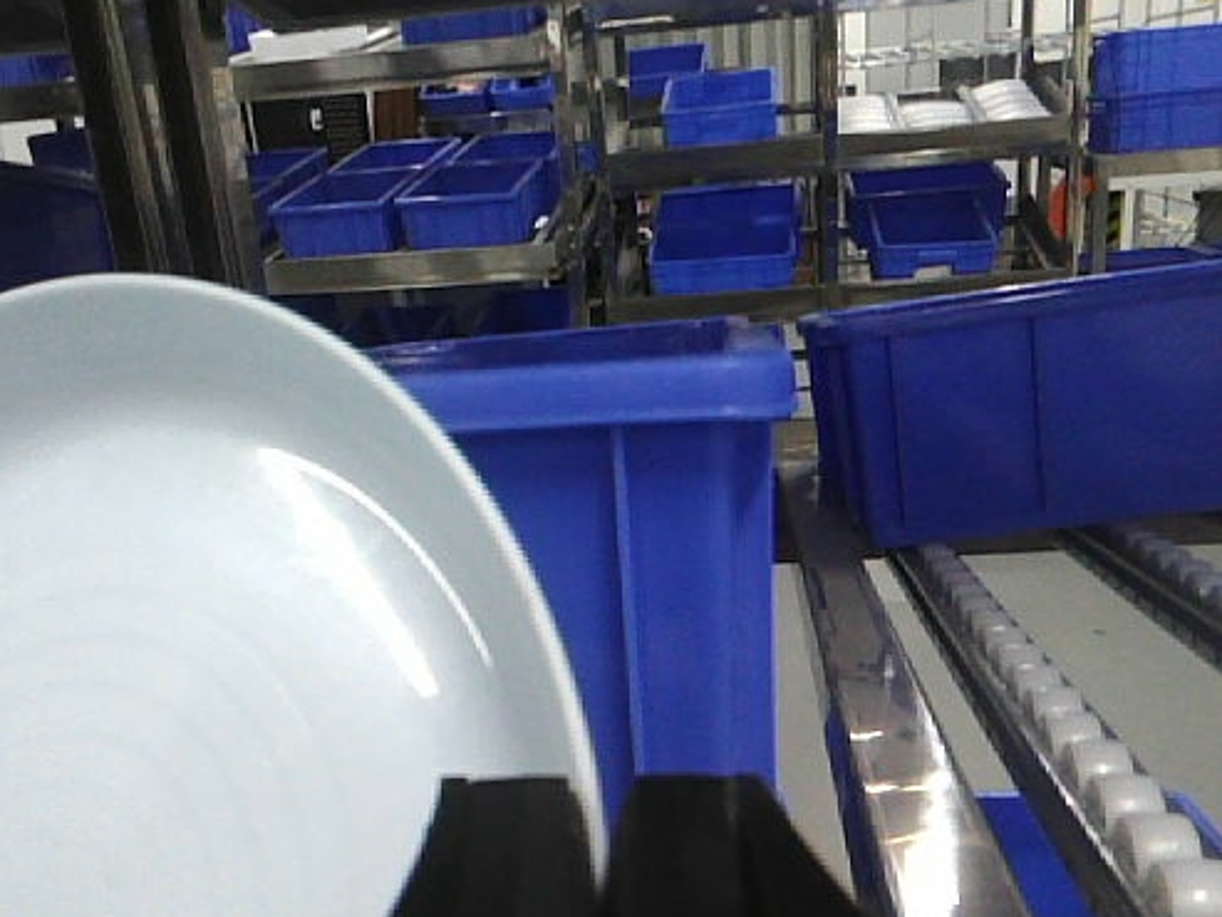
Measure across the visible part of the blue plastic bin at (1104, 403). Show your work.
Physical span ≈ 17.6 cm
Edges: (1090, 278), (1117, 519)
Span in pixels = √((1117 − 1090)² + (519 − 278)²) = 243 px
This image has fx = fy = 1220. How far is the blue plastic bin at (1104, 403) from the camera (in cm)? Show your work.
Depth = focal length × physical span / span in pixels = 1220 × 17.6 / 243 = 88.4 cm
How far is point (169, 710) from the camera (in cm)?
18.0
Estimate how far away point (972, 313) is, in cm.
86.1
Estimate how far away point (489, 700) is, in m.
0.17
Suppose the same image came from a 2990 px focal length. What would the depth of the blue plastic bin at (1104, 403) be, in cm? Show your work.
Depth = focal length × physical span / span in pixels = 2990 × 17.6 / 243 = 216.6 cm
